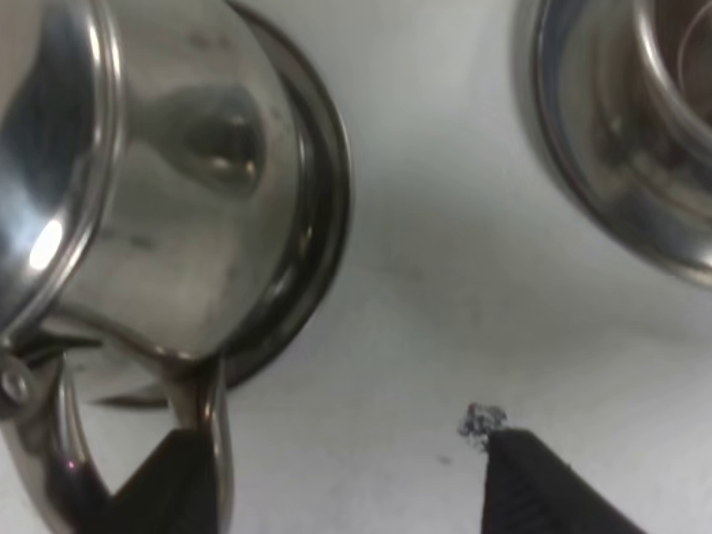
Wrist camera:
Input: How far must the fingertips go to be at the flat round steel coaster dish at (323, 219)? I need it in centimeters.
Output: roughly 6.6 cm
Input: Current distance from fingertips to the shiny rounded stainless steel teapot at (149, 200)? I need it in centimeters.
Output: roughly 4.9 cm
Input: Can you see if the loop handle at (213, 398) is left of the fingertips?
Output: yes
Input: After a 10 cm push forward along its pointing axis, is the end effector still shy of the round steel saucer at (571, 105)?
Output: no
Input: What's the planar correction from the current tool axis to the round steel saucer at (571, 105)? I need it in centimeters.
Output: 4.5 cm right, 3.9 cm up
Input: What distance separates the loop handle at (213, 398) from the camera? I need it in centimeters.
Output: roughly 17.7 cm
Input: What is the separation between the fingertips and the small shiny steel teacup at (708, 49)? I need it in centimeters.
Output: roughly 10.7 cm
